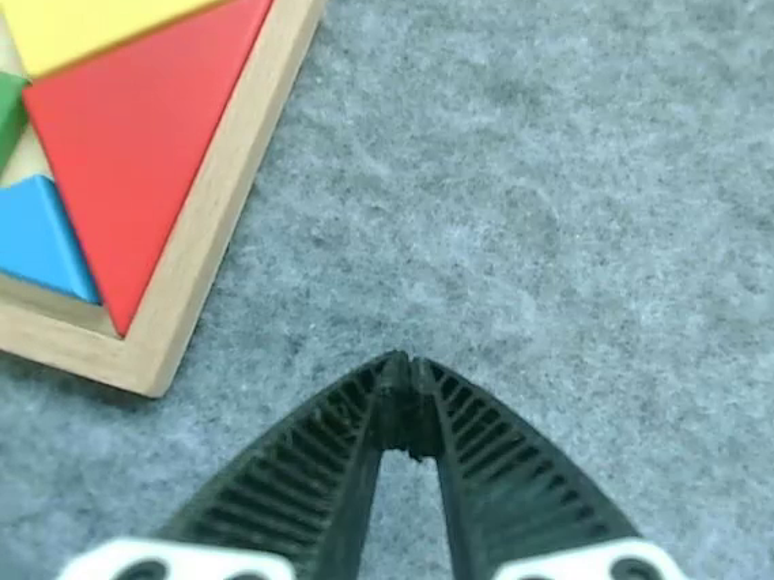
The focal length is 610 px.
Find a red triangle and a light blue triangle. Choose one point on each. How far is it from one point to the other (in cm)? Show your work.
Red triangle: at (125, 123), depth ≈ 14.9 cm
Light blue triangle: at (41, 253), depth ≈ 14.1 cm
Difference in the image plane ≈ 3.5 cm
Depth difference = 14.9 - 14.1 = 0.8 cm
Distance = sqrt(difference in the image plane^2 + depth difference^2) = sqrt(3.5^2 + 0.8^2) = 3.6 cm
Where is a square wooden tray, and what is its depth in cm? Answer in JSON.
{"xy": [49, 328], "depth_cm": 13.8}
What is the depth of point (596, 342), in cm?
14.9
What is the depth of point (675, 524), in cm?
14.0
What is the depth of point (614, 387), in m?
0.147
